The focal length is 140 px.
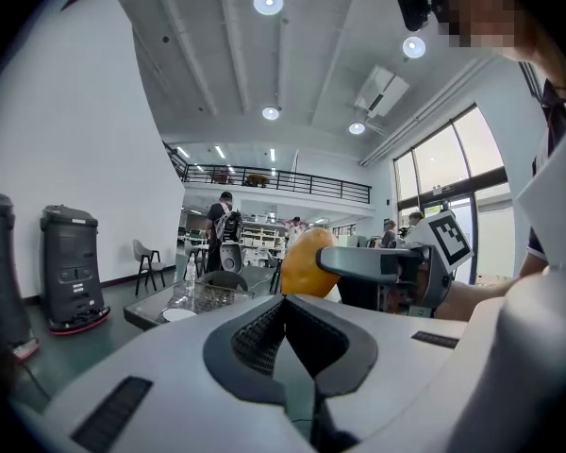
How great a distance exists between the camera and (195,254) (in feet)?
8.55

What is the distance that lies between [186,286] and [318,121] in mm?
6451

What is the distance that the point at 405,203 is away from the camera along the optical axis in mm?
3776

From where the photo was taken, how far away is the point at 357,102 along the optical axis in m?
2.98

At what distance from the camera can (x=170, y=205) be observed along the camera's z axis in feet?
8.60

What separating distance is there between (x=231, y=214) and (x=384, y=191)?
528.2cm

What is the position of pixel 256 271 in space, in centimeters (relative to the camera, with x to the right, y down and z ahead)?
(-82.8, 138.8, 424.8)

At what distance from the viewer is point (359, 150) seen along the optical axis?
17.512ft

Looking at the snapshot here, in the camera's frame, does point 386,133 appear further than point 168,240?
Yes

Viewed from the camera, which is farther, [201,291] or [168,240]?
[168,240]

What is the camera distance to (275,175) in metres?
5.51

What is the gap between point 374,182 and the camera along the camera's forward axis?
5.15 meters

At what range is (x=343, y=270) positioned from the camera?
4.98 inches

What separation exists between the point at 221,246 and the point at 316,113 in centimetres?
568.9

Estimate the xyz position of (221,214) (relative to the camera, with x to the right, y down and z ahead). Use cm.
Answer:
(-82.0, -15.7, 179.9)

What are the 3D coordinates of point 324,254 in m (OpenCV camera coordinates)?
(0.041, 0.028, 0.138)

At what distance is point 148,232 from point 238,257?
76.60 inches

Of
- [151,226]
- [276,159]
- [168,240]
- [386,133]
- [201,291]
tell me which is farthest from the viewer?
[276,159]

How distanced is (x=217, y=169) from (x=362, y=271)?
667.8 cm

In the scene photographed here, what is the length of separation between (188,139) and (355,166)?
24.872 ft

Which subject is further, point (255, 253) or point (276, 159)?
point (276, 159)

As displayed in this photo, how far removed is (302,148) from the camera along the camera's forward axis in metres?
5.42

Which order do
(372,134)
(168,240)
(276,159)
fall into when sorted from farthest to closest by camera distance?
(276,159), (372,134), (168,240)
